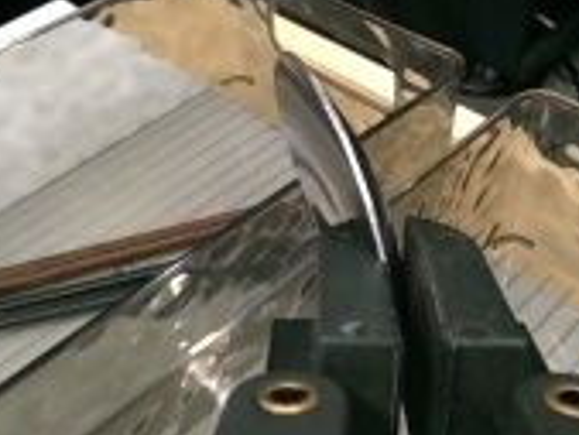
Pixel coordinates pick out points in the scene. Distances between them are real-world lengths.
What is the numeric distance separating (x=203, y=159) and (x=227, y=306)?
0.141 m

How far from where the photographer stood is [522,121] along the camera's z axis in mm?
270

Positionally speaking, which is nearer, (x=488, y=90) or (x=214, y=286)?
(x=214, y=286)

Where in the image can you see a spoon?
(327,148)

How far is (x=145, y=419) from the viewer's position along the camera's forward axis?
0.240 m

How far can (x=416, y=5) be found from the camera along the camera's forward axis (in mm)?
1399

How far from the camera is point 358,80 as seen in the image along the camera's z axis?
336 mm

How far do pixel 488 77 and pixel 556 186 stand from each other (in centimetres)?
119.1

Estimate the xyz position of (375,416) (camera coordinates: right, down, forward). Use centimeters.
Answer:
(0.9, 2.0, 7.6)

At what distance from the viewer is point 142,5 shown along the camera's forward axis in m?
0.351

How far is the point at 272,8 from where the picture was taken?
0.356 metres

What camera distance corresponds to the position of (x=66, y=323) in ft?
1.000

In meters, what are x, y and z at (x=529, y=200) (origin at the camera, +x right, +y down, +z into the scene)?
(0.096, -0.007, 0.295)

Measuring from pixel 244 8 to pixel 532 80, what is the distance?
3.846 ft

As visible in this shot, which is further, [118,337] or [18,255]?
[18,255]

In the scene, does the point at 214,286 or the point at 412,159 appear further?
the point at 412,159

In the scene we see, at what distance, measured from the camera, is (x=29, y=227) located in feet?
1.134

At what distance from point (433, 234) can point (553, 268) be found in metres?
0.218
